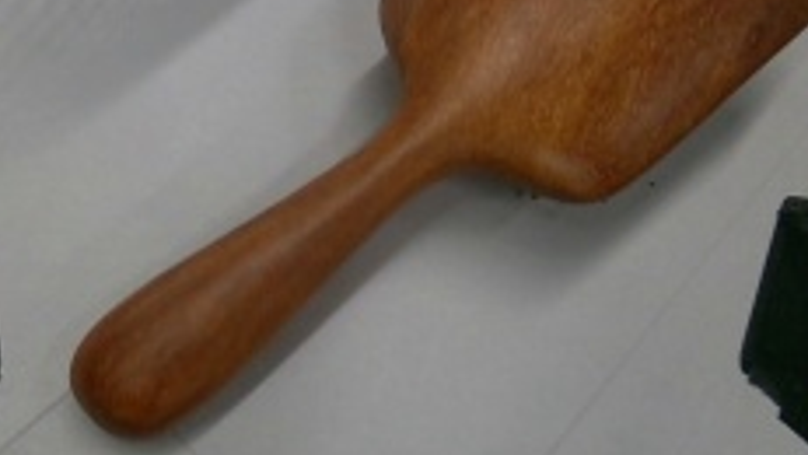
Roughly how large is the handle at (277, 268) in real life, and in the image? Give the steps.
Real span: about 9.8 cm
Opposite edges: (84, 407), (434, 157)
Span in the image = sqrt((434 - 84)^2 + (407 - 157)^2) = 430 px
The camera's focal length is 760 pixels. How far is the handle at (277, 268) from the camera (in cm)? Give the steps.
Depth = focal length * real span / span in the image = 760 * 9.8 / 430 = 17.3 cm
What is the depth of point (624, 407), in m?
0.197
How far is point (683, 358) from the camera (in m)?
0.205
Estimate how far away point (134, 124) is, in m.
0.202
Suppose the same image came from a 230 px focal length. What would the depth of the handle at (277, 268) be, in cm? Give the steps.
Depth = focal length * real span / span in the image = 230 * 9.8 / 430 = 5.2 cm
